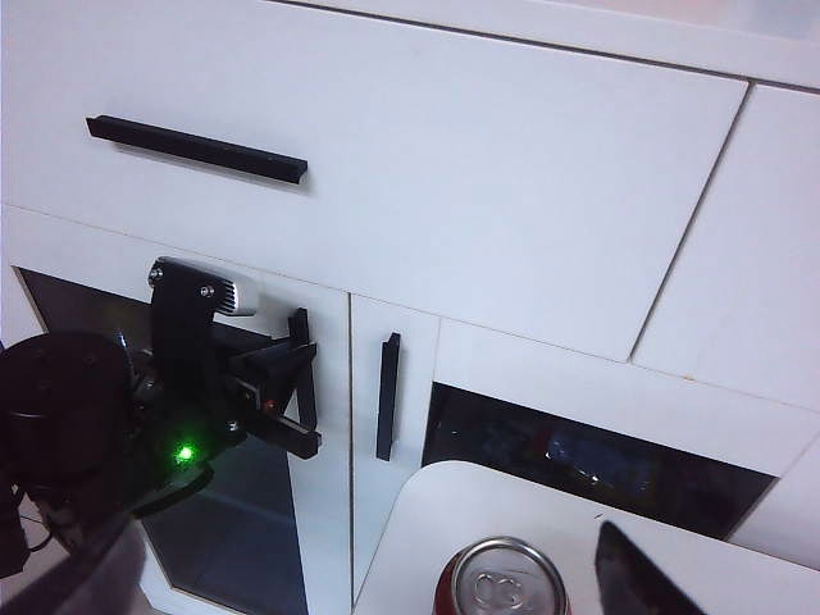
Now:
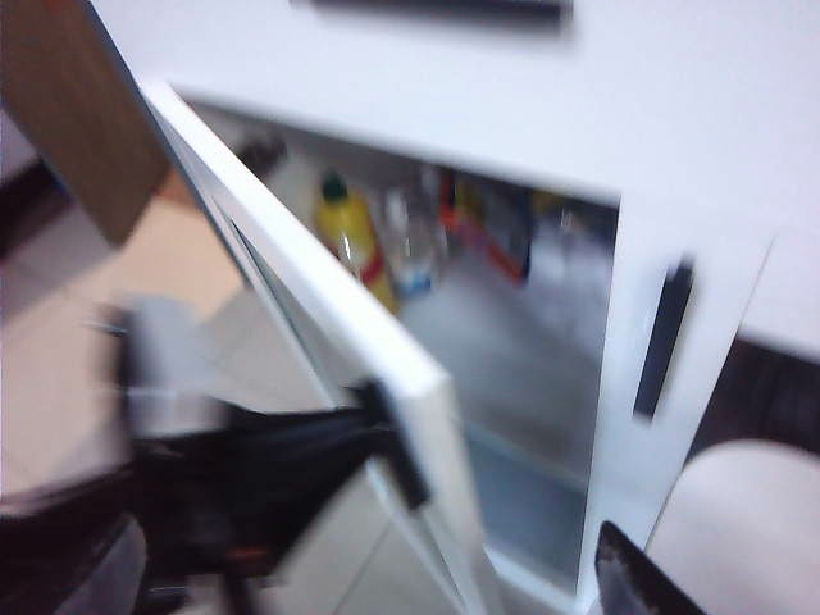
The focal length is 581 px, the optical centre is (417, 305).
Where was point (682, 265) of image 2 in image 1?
[392, 334]
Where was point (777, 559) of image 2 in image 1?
[462, 529]
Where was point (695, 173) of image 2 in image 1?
[391, 276]
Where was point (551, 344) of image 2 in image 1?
hidden
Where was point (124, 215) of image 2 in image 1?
out of view
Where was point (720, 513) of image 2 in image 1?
[428, 505]
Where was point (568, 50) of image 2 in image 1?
[307, 196]
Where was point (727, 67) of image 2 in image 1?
[399, 215]
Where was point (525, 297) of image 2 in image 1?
hidden
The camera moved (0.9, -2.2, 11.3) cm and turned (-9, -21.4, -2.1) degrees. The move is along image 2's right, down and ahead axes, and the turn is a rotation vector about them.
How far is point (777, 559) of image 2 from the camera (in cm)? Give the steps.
Same point in image 1: (462, 529)
Lens distortion: small
With the camera's turn undone = (462, 529) rotated by (9, 21.4, 2.1) degrees = (683, 451)
Parallax in y = 451 - 559 = -108 px
Pixels from centre = 451 - 305 = 146 px
Depth = (focal length * move down - pixels from centre * move ahead) / parallax = (581 * (-2.2) - 146 * 11.3) / (-108) = (-1278.2 - 1649.8) / (-108) = -2928 / (-108) = 27.1 cm
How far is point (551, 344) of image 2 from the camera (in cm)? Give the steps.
Same point in image 1: hidden, so can't triangulate
Depth by eye ~ 70.3 cm
